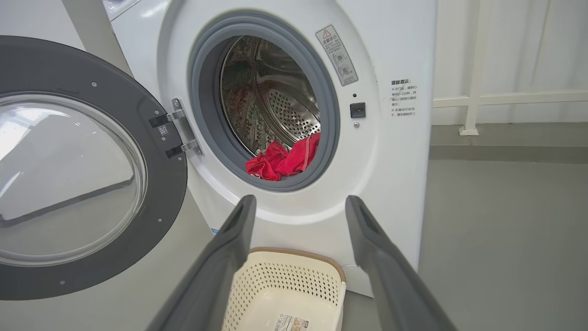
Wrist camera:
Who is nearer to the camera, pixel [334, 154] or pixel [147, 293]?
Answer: Pixel [334, 154]
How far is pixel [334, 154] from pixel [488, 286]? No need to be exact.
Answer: 46 cm
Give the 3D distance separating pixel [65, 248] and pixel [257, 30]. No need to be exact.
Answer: 50 cm
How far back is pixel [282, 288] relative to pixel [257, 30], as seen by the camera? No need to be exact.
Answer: 23 cm
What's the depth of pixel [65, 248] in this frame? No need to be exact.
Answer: 38 cm
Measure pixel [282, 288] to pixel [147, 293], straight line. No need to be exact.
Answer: 42 cm
